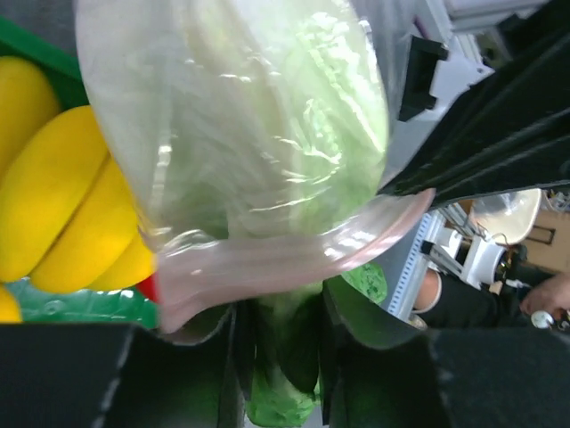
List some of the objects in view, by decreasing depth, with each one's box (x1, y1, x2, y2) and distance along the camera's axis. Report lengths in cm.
red object: [136, 276, 158, 302]; 29.1 cm
yellow banana: [88, 233, 153, 292]; 24.7 cm
yellow banana: [0, 284, 22, 324]; 22.5 cm
green plastic basket: [0, 17, 157, 328]; 21.1 cm
yellow banana: [30, 159, 136, 293]; 20.8 cm
yellow banana: [0, 56, 60, 177]; 20.1 cm
yellow banana: [0, 106, 108, 282]; 18.3 cm

